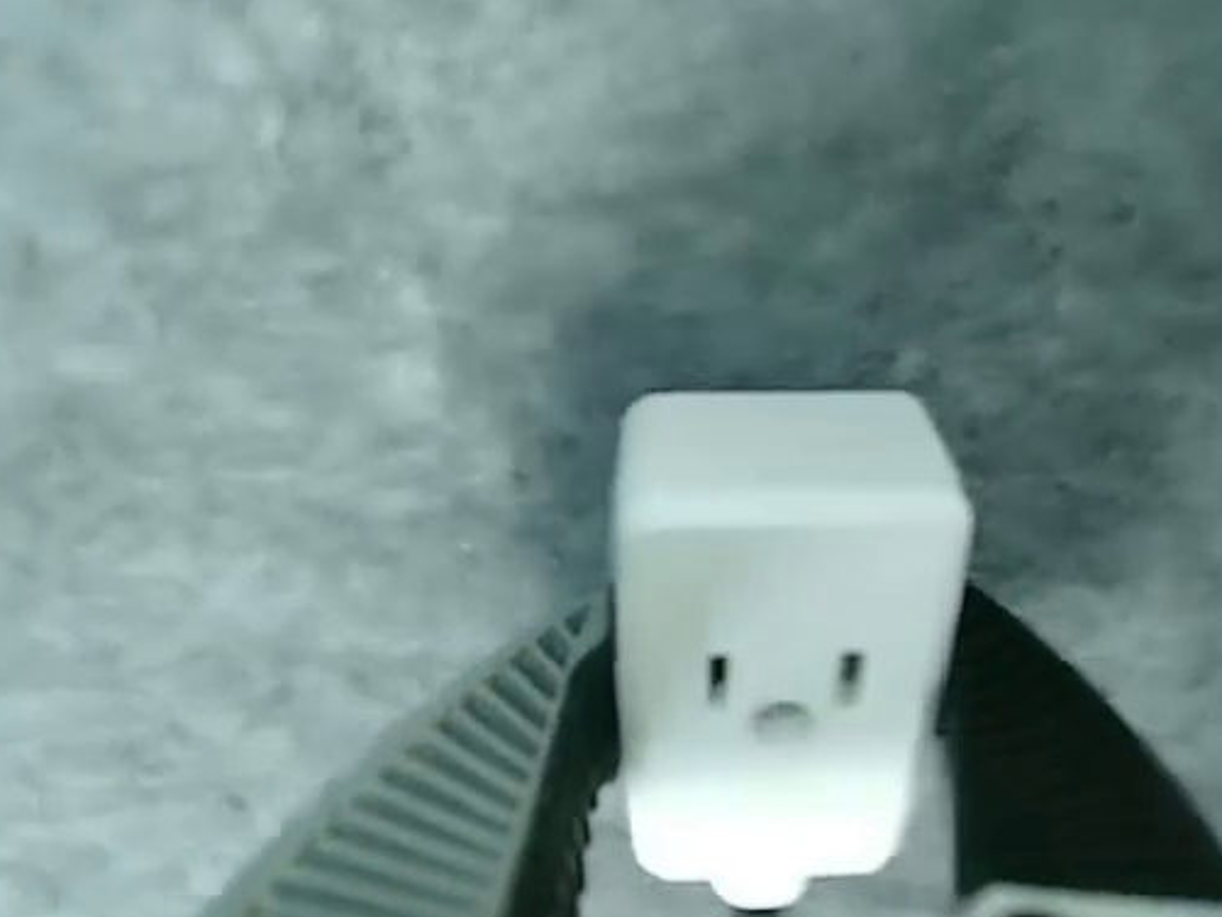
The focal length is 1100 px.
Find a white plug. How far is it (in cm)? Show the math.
Location: (789, 525)
Edges: (618, 651), (947, 651)
Size in pixels = 947 − 618 = 329 px
True size ≈ 2.9 cm
Depth = focal length × true size / size in pixels = 1100 × 2.9 / 329 = 9.7 cm
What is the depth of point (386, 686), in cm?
11.9
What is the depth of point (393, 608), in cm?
11.4
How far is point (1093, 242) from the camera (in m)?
0.10
